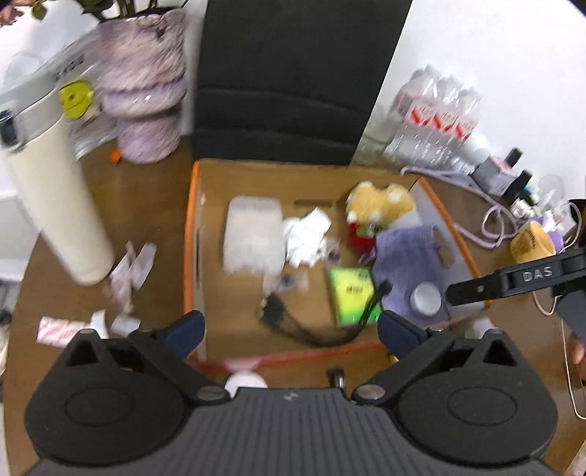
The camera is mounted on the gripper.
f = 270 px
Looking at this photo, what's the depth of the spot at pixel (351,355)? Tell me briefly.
Looks like 10.7 inches.
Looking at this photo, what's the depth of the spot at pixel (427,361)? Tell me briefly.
Looks like 2.7 inches.
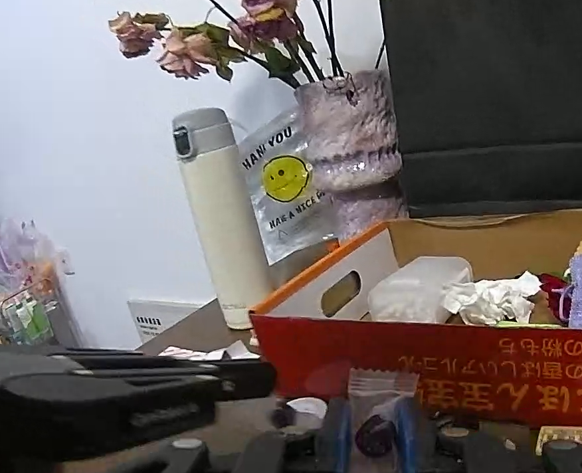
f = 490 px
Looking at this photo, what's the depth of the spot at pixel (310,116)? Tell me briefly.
Looks like 25.0 inches.
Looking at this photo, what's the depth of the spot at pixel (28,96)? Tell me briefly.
Looks like 56.5 inches.
